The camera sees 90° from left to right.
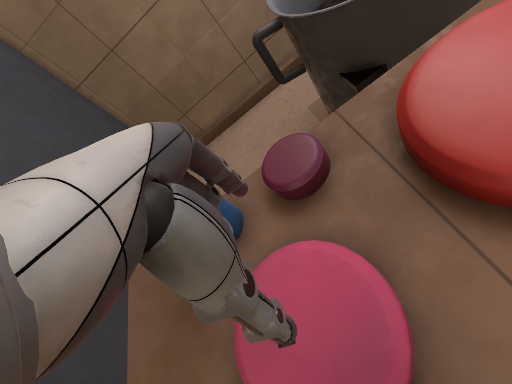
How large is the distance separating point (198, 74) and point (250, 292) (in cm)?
183.3

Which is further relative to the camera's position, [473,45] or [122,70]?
[122,70]

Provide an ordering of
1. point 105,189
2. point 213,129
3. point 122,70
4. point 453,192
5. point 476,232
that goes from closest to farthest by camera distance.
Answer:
1. point 105,189
2. point 476,232
3. point 453,192
4. point 122,70
5. point 213,129

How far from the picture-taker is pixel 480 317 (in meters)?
0.22

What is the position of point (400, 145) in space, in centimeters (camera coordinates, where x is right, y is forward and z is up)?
(18.4, 32.9, 5.9)

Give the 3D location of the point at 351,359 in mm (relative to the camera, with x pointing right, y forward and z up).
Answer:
(85, 230, -149)

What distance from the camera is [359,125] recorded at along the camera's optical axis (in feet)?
1.24

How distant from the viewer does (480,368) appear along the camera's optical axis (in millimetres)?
209

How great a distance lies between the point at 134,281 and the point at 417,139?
0.52 m

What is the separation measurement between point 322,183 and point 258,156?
132.0cm

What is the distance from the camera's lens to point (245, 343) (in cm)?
28.9

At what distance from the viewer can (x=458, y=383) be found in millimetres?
212

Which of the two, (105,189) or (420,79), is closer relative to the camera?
(105,189)

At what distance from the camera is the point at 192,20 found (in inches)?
58.46

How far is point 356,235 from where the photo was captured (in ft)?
1.02

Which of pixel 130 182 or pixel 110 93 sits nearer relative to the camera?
pixel 130 182

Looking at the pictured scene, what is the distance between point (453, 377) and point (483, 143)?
20.7 cm

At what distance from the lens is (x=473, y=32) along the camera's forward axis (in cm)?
29.5

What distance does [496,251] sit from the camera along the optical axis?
0.772ft

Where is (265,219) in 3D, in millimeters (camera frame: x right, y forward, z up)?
(15, 395, -42)

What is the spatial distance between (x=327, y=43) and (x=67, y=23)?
1363 mm

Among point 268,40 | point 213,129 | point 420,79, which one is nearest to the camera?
point 420,79

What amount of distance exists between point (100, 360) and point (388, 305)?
3.065ft
